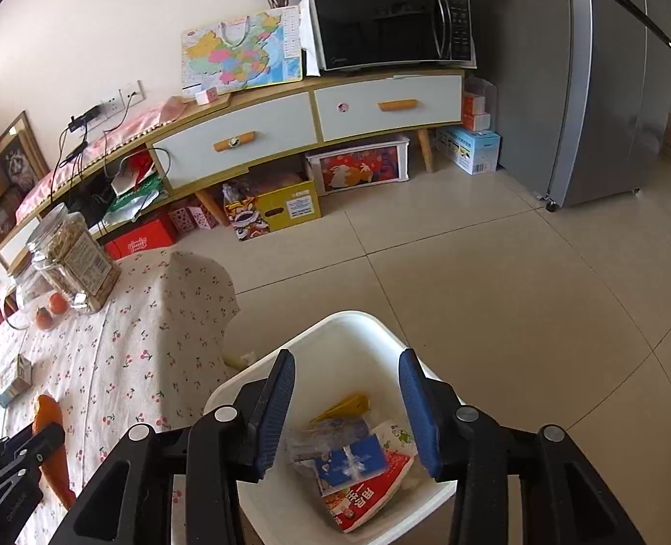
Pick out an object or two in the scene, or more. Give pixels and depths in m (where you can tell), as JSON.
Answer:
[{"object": "red wrapper", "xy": [373, 491], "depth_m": 0.339}, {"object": "white bin", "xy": [270, 539]}]

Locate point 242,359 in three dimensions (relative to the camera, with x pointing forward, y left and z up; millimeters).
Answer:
(587, 196, -181)

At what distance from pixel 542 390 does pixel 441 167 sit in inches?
34.55

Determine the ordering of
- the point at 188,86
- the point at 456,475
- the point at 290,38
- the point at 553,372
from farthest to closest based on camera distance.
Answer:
the point at 188,86 > the point at 290,38 > the point at 553,372 > the point at 456,475

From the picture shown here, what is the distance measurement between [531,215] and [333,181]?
0.673 meters

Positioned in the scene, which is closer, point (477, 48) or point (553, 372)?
point (553, 372)

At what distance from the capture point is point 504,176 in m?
0.973

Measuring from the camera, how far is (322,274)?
765 mm

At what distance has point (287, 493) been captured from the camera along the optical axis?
30.9cm

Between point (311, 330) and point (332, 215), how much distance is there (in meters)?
0.649

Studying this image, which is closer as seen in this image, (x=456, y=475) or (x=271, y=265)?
(x=456, y=475)

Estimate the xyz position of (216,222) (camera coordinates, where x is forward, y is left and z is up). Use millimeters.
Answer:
(1008, 428, 180)

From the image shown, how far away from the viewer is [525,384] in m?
0.476

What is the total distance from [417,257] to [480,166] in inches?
21.56

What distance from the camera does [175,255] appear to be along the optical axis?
0.411 metres

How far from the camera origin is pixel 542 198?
2.773 ft

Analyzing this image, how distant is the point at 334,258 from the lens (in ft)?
2.621

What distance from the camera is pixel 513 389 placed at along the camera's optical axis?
0.475 meters
